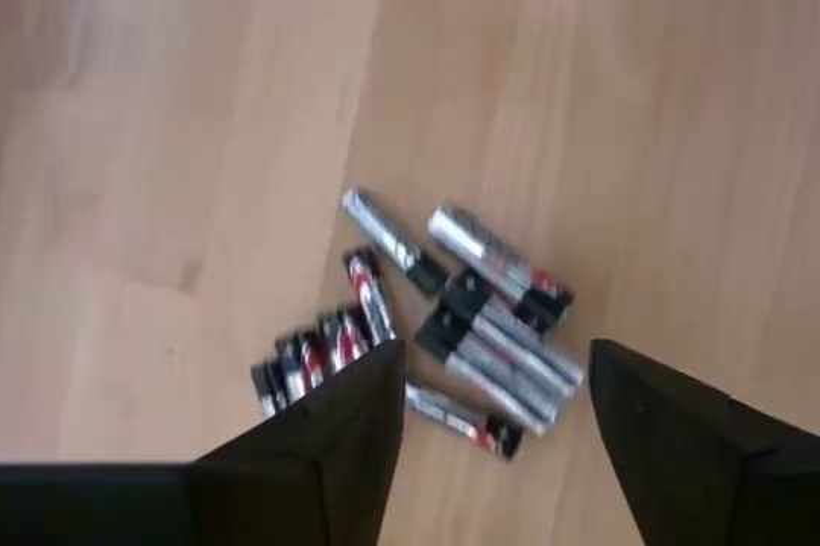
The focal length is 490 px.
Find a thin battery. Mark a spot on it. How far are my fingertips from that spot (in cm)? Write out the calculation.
Where the fingertips would meet: at (506, 364), depth ≈ 11.0 cm
Thin battery: at (418, 266), depth ≈ 15.3 cm
Ahead = object depth - fingertip depth = 15.3 - 11.0 = 4.3 cm
Right of the fingertips ≈ -2.3 cm
Down from the fingertips ≈ -2.3 cm
Distance = sqrt(ahead^2 + right^2 + down^2) = sqrt(4.3^2 + (-2.3)^2 + (-2.3)^2) = 5.4 cm
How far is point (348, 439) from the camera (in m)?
0.067
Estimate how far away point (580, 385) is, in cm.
15.3
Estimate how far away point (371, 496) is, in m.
0.078
